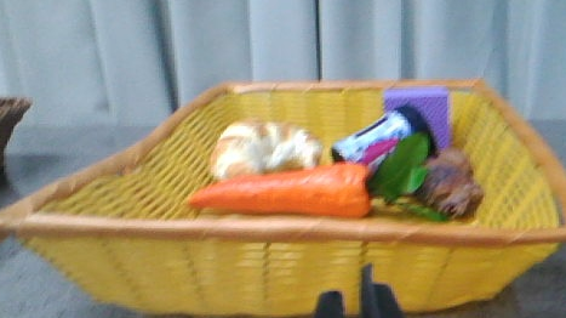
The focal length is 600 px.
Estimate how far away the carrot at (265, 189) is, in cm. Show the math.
Actual span ≈ 12.8 cm
Edges: (200, 189), (366, 189)
Span in pixels = 366 - 200 = 166 px
Depth = focal length * actual span / span in pixels = 600 * 12.8 / 166 = 46.3 cm
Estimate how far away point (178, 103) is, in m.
0.809
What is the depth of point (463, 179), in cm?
44.2
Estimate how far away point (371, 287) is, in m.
0.114
